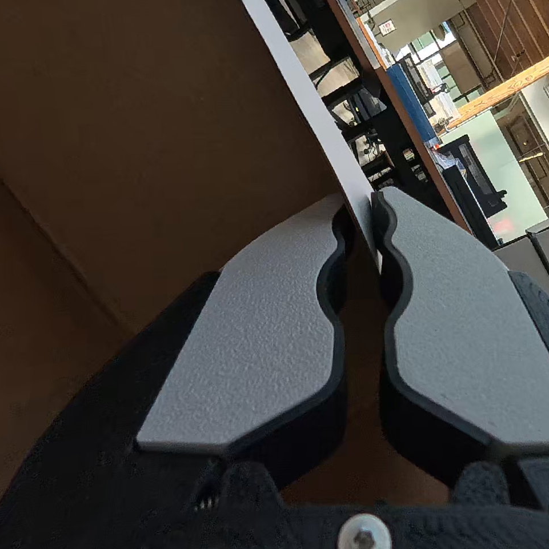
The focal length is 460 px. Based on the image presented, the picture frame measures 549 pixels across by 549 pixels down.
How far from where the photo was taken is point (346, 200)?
0.359 ft

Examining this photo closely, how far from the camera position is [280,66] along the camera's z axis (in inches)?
4.46

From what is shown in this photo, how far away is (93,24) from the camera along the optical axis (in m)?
0.138

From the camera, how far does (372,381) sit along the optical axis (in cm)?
15.6

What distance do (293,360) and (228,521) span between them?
0.027 m

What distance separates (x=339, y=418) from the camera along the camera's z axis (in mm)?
79

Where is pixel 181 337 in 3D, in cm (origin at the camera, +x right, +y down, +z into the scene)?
(-1.4, 1.0, 8.7)

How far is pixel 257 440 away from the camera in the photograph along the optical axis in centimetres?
6.9

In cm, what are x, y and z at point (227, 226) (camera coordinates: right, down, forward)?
(-1.2, -1.7, 15.4)

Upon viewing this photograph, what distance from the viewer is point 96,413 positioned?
77mm

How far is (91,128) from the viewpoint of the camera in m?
0.151

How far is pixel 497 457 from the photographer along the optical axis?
61 mm

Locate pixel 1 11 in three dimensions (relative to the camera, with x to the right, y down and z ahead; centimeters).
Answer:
(-7.4, -7.6, 14.2)
